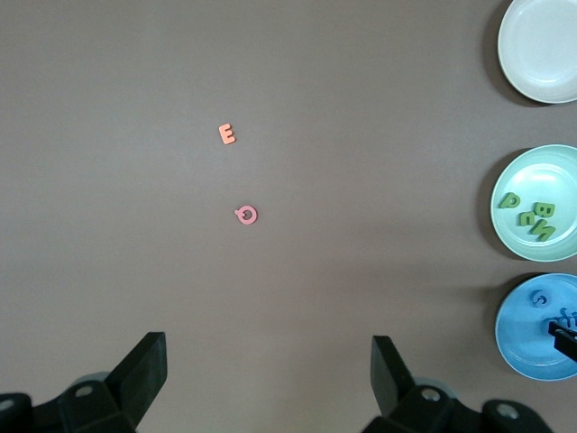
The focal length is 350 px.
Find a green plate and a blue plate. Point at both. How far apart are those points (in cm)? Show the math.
Green plate: pixel (534, 200), depth ≈ 60.1 cm
Blue plate: pixel (545, 298), depth ≈ 61.6 cm
Difference across the image ≈ 17.5 cm
Depth difference = 61.6 - 60.1 = 1.5 cm
Straight-line distance = sqrt(difference across the image^2 + depth difference^2) = sqrt(17.5^2 + 1.5^2) = 17.6 cm
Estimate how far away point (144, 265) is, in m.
0.64
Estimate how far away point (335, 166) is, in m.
0.61
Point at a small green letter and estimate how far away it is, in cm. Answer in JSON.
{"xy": [511, 200], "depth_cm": 59.7}
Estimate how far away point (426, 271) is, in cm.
62.6
